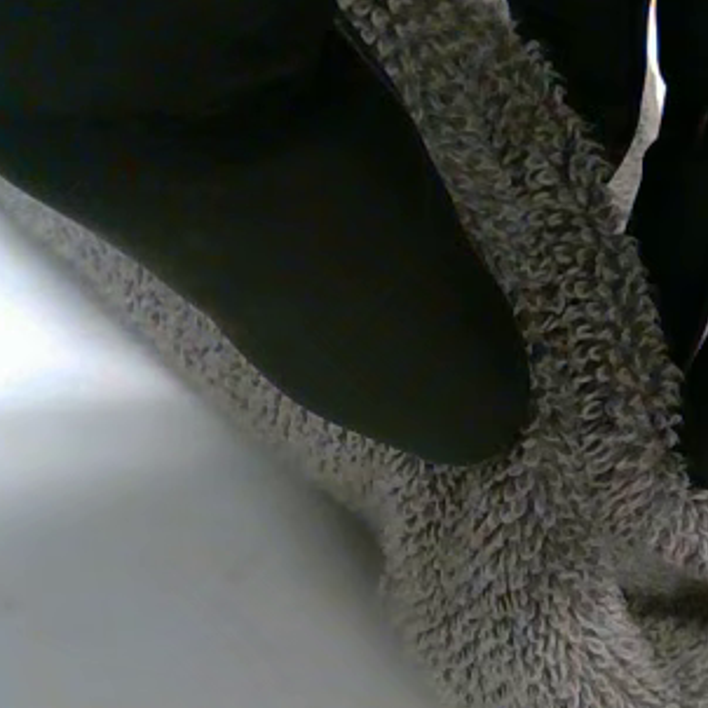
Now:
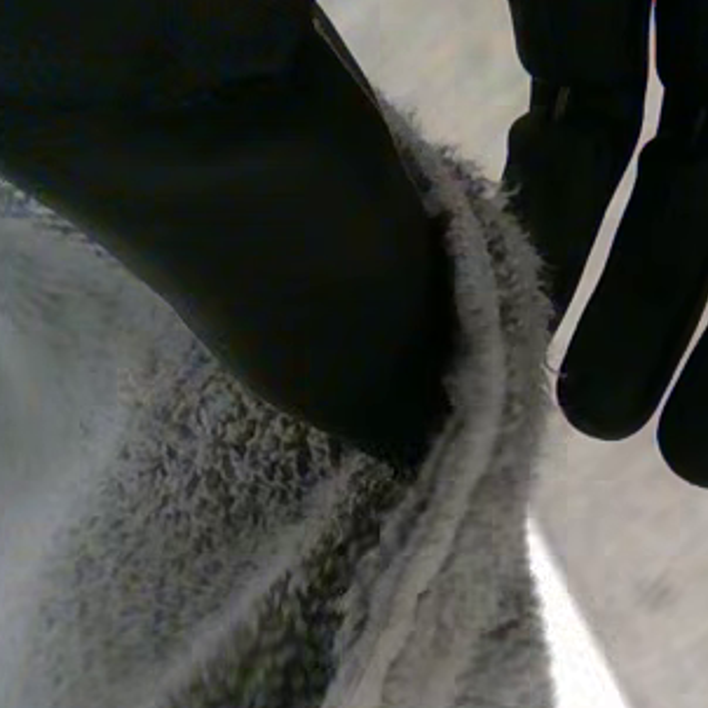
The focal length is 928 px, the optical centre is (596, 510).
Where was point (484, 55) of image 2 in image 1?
out of view
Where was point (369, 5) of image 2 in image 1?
out of view
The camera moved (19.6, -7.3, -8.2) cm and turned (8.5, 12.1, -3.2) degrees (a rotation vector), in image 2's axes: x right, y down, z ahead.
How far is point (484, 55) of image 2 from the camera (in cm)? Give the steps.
Same point in image 1: out of view, so can't triangulate
Depth ≈ 82.6 cm
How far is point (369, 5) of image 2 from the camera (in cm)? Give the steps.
Same point in image 1: out of view, so can't triangulate
Depth ≈ 88.2 cm
